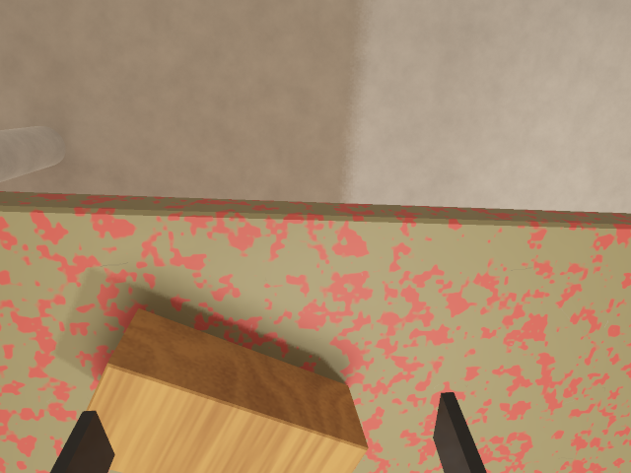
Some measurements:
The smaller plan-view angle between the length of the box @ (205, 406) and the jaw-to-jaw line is 30°.
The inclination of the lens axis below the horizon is 70°.
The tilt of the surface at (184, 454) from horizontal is 0°.
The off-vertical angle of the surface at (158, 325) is 0°.
